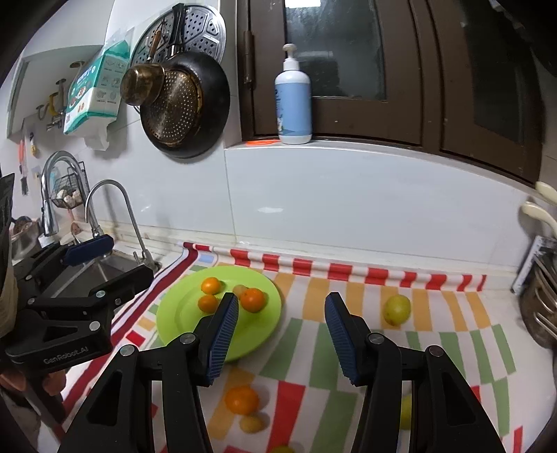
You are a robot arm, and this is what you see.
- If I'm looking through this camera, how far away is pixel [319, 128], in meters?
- 0.368m
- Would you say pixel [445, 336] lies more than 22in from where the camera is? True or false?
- false
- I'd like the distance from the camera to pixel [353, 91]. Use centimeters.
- 31.5cm
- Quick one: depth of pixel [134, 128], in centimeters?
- 38.9cm
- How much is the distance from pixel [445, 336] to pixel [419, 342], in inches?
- 2.3in
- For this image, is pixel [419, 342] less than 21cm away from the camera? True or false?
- false
